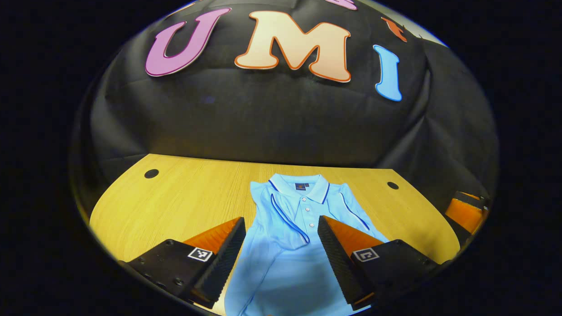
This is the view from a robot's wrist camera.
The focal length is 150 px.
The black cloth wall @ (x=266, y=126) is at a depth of 394 mm.
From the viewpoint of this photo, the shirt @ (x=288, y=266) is 151 mm away.
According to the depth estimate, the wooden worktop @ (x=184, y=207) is 230 mm from the camera.
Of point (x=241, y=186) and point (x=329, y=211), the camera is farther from point (x=241, y=186).
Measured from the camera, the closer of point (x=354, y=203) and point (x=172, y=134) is point (x=354, y=203).
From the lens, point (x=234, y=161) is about 437 mm away.
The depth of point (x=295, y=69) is 316 mm.
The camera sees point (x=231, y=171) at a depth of 385 mm.
